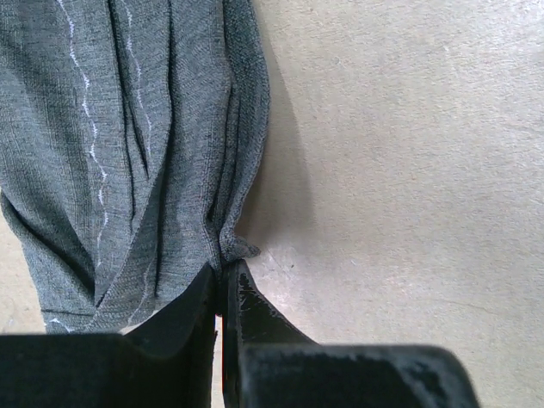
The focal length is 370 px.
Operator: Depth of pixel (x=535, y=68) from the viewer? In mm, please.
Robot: Looks like 130 mm.
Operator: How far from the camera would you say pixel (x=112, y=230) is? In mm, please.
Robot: It's roughly 177 mm from the lens.
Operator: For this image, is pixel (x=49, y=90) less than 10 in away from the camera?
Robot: Yes
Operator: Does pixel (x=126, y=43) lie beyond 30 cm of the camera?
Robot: No
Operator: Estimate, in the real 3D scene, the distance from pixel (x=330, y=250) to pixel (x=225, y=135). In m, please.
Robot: Around 0.07 m, point to point.
